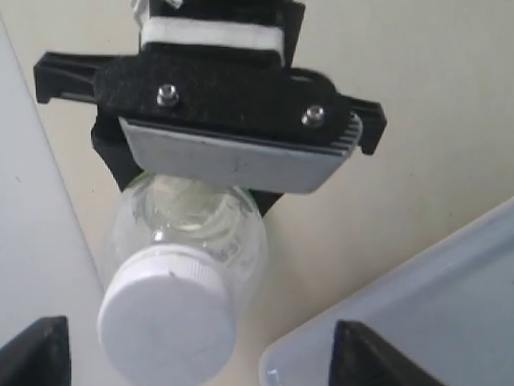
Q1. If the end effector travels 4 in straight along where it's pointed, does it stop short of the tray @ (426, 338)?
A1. yes

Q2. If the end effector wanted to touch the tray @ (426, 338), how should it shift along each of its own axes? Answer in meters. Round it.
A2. It's 0.13 m right, 0.10 m down and 0.16 m forward.

